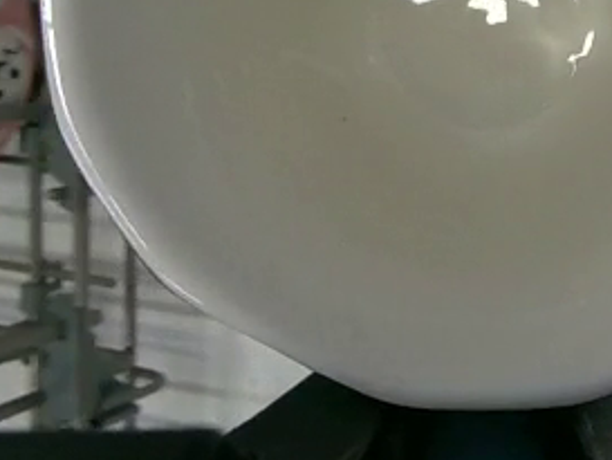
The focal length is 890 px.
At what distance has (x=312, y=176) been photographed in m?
0.108

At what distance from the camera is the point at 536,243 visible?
0.100m

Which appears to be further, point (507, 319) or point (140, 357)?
point (140, 357)

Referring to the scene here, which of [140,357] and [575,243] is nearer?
[575,243]

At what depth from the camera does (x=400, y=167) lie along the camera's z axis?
113 millimetres

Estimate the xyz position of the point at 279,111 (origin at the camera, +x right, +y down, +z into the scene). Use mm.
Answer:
(-3, -15, 109)

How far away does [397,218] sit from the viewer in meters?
0.107

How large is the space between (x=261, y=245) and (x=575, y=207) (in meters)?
0.036

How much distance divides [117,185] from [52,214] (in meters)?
0.298

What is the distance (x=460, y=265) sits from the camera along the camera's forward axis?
3.94 inches

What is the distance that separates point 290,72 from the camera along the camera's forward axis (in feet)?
0.367

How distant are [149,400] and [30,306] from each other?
0.198 feet

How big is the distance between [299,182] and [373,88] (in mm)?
21

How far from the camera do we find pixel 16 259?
394 mm

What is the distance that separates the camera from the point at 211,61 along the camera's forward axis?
0.340ft

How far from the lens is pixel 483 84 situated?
0.119m

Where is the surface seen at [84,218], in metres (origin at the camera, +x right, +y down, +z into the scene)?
(-0.061, -0.004, 0.267)

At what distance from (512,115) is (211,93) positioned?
4.2 cm

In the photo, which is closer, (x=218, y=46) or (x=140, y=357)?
(x=218, y=46)

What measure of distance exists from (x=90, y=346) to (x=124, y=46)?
0.191 metres

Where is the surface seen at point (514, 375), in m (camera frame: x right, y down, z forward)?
(0.021, 0.015, 0.090)
